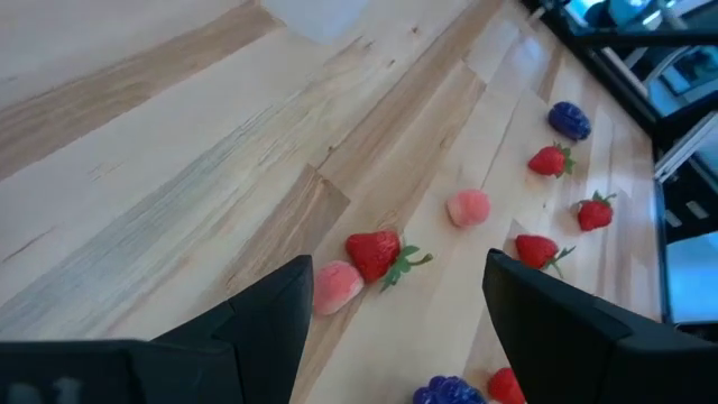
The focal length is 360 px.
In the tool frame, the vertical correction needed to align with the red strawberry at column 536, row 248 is 0.09 meters down.
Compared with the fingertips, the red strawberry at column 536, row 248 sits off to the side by 0.14 meters right.
